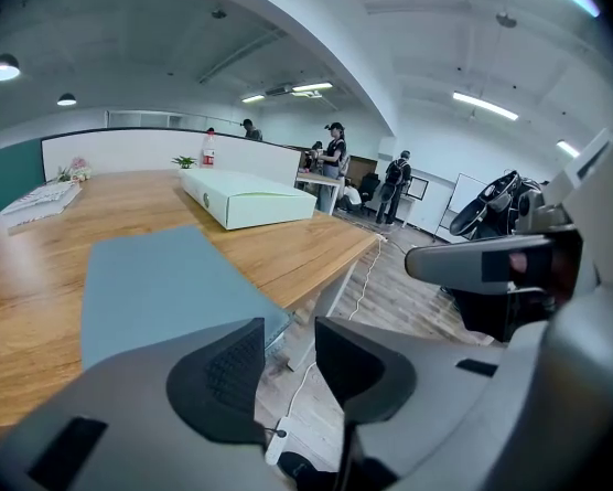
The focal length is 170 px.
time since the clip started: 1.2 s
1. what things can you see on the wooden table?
there's a pale green box, a flat blue-grey sheet, a small green plant, a bottle with a red cap, some pinkish flowers and a white flat item on the left.
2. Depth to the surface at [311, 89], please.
around 3289 mm
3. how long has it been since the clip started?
it's been 1.2 seconds since the clip started.
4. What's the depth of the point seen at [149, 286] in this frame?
around 109 mm
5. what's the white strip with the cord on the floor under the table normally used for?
plugging in electrical devices
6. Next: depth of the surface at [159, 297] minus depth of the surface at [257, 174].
around -1029 mm
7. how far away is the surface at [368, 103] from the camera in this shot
around 2214 mm
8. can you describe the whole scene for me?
it's a wide, fisheye-style view of a bright indoor workspace with white walls and ceiling lights. a wooden table with several items fills the left side, and grey and black gripper jaws stick up from the bottom. a few people are in the background, over a wood-look floor with a white cable running across it.
